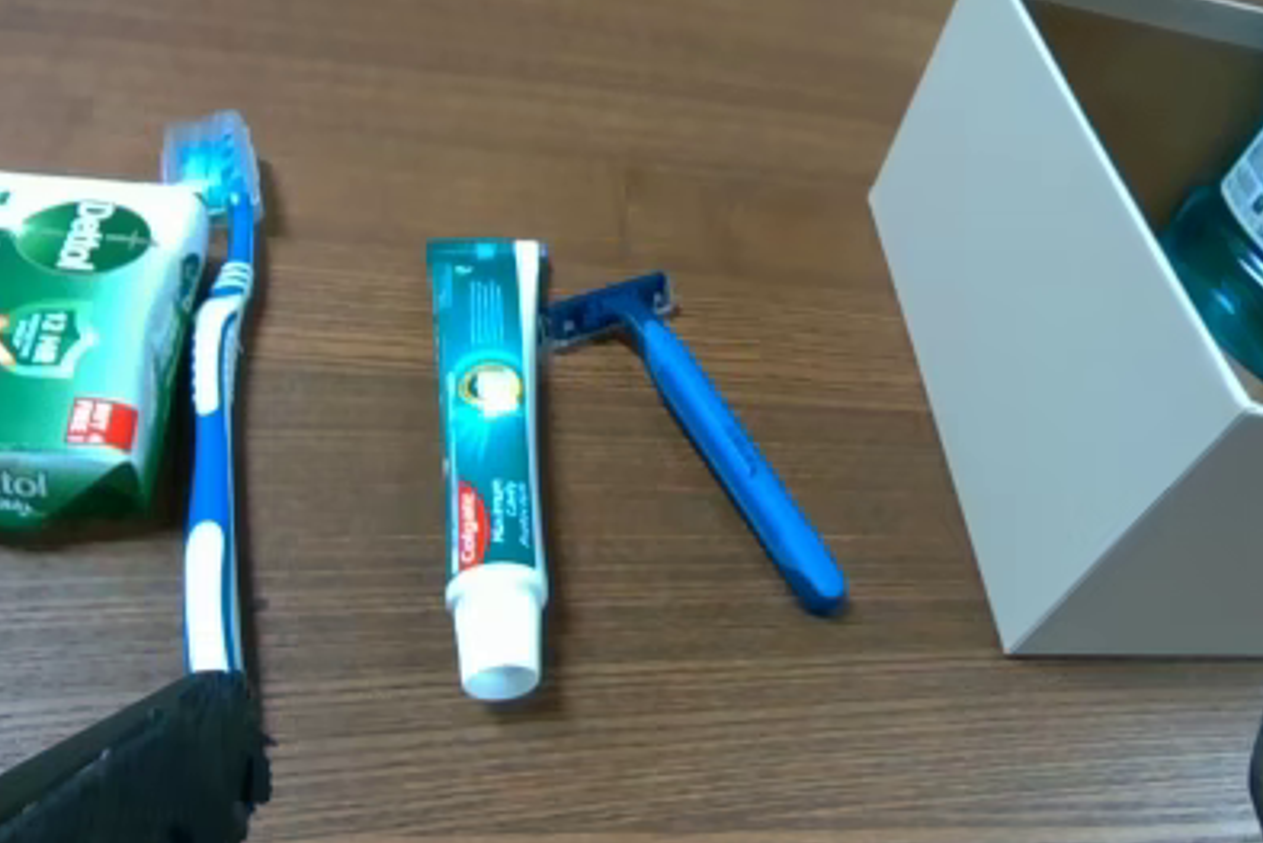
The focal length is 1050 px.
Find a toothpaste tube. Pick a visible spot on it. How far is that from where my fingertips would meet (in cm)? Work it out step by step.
Where the fingertips would meet: at (754, 723), depth ≈ 9.5 cm
Toothpaste tube: at (485, 274), depth ≈ 28.9 cm
Forward = object depth - fingertip depth = 28.9 - 9.5 = 19.4 cm
Right of the fingertips ≈ -7.6 cm
Down from the fingertips ≈ -5.6 cm
Distance = sqrt(forward^2 + right^2 + down^2) = sqrt(19.4^2 + (-7.6)^2 + (-5.6)^2) = 21.6 cm
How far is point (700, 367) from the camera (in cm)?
28.8
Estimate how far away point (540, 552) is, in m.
0.23
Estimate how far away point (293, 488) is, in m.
0.24
